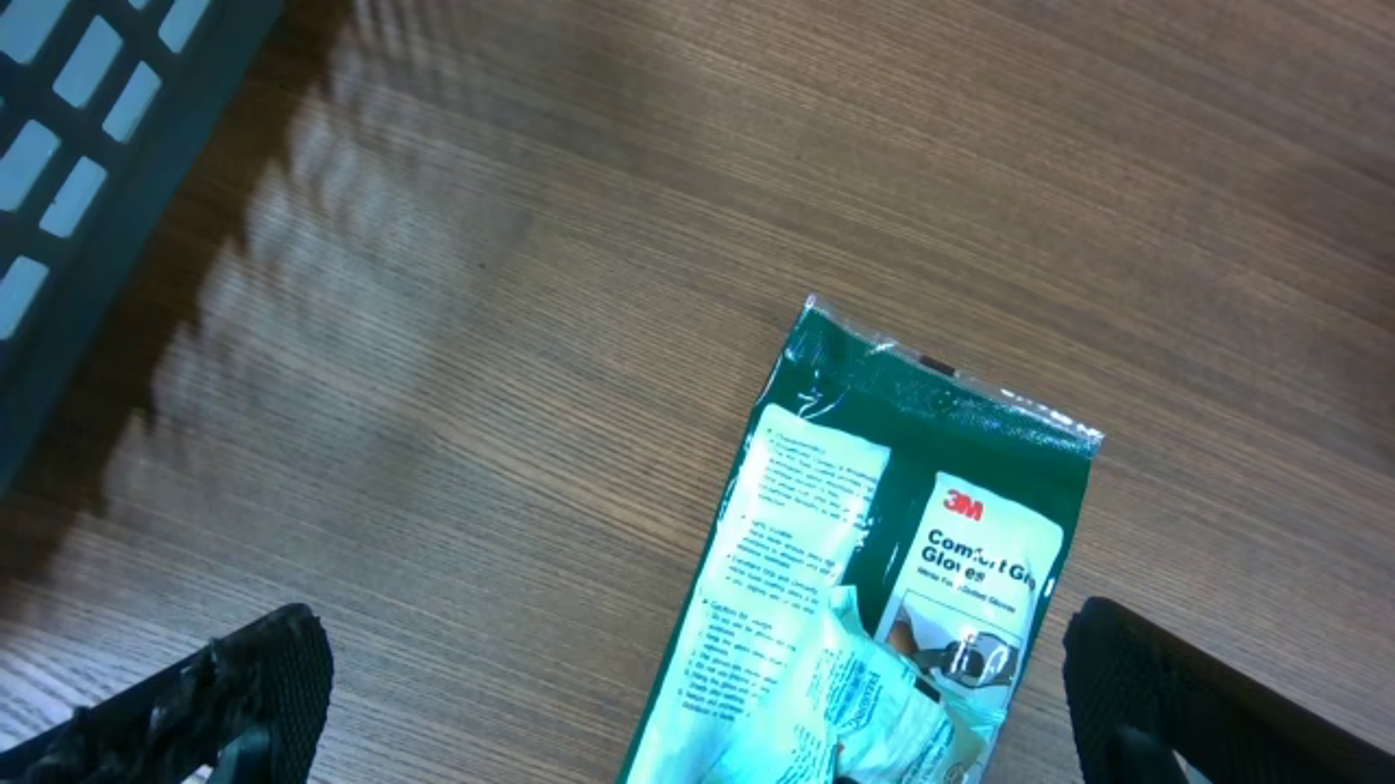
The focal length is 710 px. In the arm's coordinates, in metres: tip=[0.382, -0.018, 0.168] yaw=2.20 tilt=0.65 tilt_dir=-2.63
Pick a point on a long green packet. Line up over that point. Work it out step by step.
Long green packet: pixel (907, 480)
Spot straight below the gripper: (654, 570)
Error right in the image ~ 0.095 m
Error up in the image ~ 0.036 m
Image right, in the arm's axes = (cos(yaw), sin(yaw)) = (cos(2.20), sin(2.20)) = (-0.589, 0.808)
Image up, in the arm's axes = (-sin(yaw), cos(yaw)) = (-0.808, -0.589)
Move = error right * image right + error up * image up = 0.095 * (-0.589, 0.808) + 0.036 * (-0.808, -0.589) = (-0.085, 0.056) m
Goal = tip + move = (0.382, -0.018) + (-0.085, 0.056) = (0.297, 0.038) m
Distance to move = sqrt((-0.085)**2 + 0.056**2) = 0.102 m
Lined up before the move (within 0.02 m)? 0.102 >= 0.02, so no
